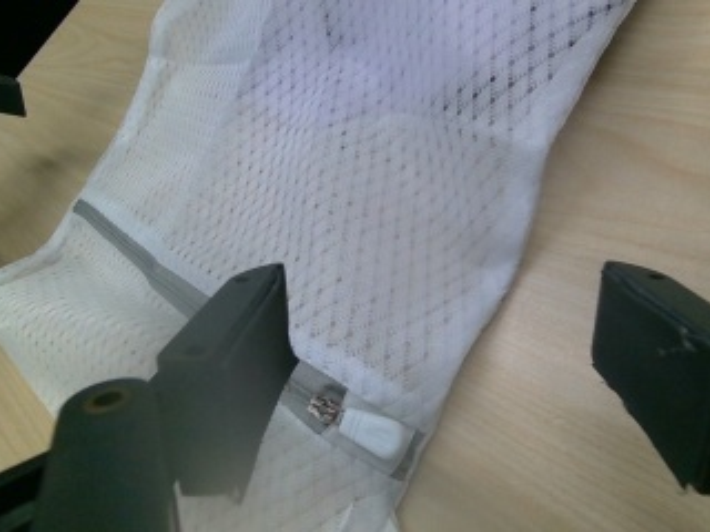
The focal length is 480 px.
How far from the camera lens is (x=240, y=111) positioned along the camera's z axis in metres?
0.26

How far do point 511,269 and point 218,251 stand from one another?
0.450ft

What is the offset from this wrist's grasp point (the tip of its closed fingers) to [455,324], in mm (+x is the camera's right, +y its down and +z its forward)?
(15, 13, 48)

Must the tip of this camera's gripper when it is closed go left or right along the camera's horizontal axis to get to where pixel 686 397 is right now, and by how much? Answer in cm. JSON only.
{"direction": "right", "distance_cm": 3.1}

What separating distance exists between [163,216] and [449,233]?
6.77 inches

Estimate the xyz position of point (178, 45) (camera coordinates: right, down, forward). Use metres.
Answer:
(-0.106, -0.134, 0.301)

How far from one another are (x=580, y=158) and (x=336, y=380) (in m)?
0.12

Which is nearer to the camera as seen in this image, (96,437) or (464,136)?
(96,437)

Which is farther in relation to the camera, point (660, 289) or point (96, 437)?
point (660, 289)

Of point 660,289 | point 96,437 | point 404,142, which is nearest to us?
point 96,437

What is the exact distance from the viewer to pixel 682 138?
0.15 metres

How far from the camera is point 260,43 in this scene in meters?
0.26

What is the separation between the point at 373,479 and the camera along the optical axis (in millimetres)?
155

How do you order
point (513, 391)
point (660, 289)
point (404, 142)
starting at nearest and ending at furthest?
point (660, 289) → point (513, 391) → point (404, 142)

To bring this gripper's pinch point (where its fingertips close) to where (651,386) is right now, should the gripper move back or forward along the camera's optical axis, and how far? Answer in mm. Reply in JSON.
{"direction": "back", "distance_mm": 33}

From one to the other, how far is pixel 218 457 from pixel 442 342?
0.10m

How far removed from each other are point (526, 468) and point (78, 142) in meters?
0.38

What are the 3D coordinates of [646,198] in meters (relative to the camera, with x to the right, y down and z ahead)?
(0.096, -0.022, 0.149)

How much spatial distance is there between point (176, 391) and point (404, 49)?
0.17 m

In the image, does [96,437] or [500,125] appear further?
[500,125]

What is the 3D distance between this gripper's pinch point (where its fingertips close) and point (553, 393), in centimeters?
6.0

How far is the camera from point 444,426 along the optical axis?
0.507ft

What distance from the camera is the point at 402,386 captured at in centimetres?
16.0

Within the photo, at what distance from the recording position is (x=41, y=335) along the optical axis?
0.26 meters

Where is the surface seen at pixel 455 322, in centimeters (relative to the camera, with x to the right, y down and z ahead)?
(3.4, 1.9, 15.9)

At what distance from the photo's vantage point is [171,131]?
0.979 ft

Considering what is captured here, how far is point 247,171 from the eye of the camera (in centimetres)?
24.1
